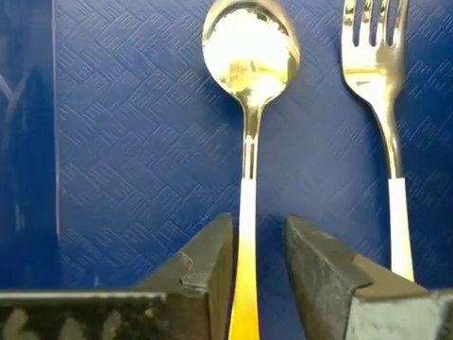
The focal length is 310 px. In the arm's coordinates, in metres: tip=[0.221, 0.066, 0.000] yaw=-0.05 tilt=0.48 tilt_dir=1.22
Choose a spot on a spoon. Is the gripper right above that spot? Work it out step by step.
Spoon: at (249, 39)
Where the gripper would land: (258, 226)
Gap right in the picture ≈ -0.005 m
Gap up in the picture ≈ 0.062 m
Picture right, in the arm's axes = (cos(yaw), sin(yaw)) = (cos(-0.05), sin(-0.05)) = (0.999, -0.050)
Picture up, in the arm's axes = (-sin(yaw), cos(yaw)) = (0.050, 0.999)
Move = gap right · picture right + gap up · picture up = -0.005 · (0.999, -0.050) + 0.062 · (0.050, 0.999) = (-0.002, 0.062) m
Target = tip + move = (0.221, 0.066) + (-0.002, 0.062) = (0.219, 0.128) m
Distance to move = √((-0.002)² + 0.062²) = 0.062 m
Lined up (within 0.02 m)? 0.062 ≥ 0.02, so no
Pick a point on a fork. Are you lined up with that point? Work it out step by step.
Fork: at (373, 60)
Where the gripper would land: (258, 226)
Gap right in the picture ≈ 0.042 m
Gap up in the picture ≈ 0.060 m
Picture right, in the arm's axes = (cos(yaw), sin(yaw)) = (cos(-0.05), sin(-0.05)) = (0.999, -0.050)
Picture up, in the arm's axes = (-sin(yaw), cos(yaw)) = (0.050, 0.999)
Move = gap right · picture right + gap up · picture up = 0.042 · (0.999, -0.050) + 0.060 · (0.050, 0.999) = (0.045, 0.058) m
Target = tip + move = (0.221, 0.066) + (0.045, 0.058) = (0.266, 0.124) m
Distance to move = √(0.045² + 0.058²) = 0.073 m
Lined up (within 0.02 m)? 0.073 ≥ 0.02, so no
